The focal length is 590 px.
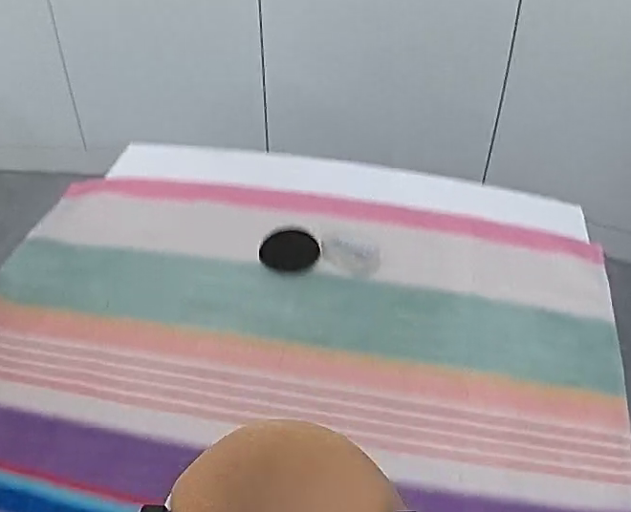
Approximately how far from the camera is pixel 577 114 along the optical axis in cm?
105.7

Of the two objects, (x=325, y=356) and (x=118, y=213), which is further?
(x=118, y=213)

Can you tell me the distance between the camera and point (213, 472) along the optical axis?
0.373 ft

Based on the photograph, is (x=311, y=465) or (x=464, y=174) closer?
(x=311, y=465)

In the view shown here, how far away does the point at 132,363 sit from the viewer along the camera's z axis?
0.465m

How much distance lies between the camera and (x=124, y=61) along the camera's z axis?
1204 millimetres

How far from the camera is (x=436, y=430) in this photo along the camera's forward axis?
425 millimetres

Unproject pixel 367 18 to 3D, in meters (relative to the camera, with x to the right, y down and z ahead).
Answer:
(0.101, -0.448, 1.041)

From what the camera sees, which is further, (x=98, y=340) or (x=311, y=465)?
(x=98, y=340)

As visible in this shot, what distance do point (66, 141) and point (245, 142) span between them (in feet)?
1.565

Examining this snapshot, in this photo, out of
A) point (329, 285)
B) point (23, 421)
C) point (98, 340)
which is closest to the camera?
point (23, 421)

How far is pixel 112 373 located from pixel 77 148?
1102mm

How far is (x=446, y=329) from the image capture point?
498mm

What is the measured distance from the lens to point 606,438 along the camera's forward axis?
42.0 cm

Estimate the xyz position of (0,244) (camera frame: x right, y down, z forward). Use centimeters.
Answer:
(-74.2, -5.5, 126.7)

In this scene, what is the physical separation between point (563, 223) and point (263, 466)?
584mm

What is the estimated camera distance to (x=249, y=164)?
671mm

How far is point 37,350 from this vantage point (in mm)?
472

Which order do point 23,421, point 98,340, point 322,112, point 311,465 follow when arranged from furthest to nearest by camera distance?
point 322,112
point 98,340
point 23,421
point 311,465

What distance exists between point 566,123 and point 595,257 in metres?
0.605

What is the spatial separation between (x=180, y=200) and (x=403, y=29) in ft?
2.089

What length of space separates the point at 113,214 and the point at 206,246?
0.396ft

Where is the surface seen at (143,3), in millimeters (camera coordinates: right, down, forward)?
(-333, -531, 1097)
